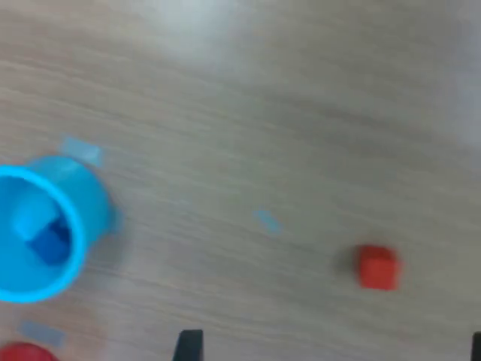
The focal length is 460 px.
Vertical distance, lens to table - 35 cm
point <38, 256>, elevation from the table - 2 cm
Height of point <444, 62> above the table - 0 cm
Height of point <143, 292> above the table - 0 cm
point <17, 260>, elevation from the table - 3 cm
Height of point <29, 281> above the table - 5 cm
